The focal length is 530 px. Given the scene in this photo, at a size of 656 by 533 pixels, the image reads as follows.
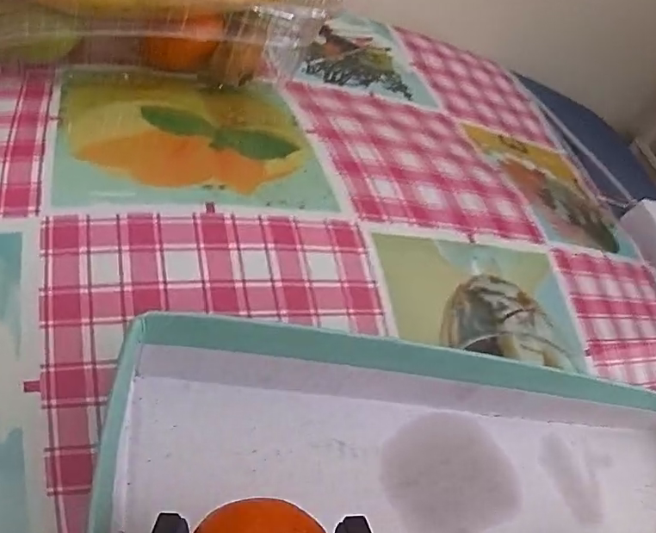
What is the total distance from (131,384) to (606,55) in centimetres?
58.8

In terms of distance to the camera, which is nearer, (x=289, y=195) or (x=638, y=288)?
(x=289, y=195)

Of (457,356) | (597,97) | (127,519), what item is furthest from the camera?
(597,97)

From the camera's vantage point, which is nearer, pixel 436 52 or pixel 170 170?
pixel 170 170

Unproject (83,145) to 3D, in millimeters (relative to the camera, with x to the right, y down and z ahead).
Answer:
(-95, -52, 192)

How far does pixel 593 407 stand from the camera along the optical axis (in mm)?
211

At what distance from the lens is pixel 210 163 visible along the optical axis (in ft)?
0.695

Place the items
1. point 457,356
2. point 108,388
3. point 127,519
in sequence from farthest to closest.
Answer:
point 457,356, point 108,388, point 127,519

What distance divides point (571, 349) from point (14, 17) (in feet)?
0.978

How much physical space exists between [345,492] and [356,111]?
21.4 centimetres

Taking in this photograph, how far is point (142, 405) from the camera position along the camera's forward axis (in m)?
0.140

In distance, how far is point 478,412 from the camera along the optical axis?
0.190 metres

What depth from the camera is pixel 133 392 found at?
0.140m

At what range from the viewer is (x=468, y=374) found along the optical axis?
7.01 inches

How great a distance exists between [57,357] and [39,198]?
6.4 cm

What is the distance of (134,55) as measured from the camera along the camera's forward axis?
23.7 centimetres

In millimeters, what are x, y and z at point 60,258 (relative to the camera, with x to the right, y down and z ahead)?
(-87, -6, 159)

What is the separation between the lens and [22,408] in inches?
5.01

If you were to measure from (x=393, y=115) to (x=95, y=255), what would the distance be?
20.8 centimetres

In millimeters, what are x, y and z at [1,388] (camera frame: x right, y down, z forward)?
(-94, 31, 128)

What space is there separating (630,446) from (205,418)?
0.208 m

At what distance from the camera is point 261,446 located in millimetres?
148

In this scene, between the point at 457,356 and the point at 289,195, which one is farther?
the point at 289,195
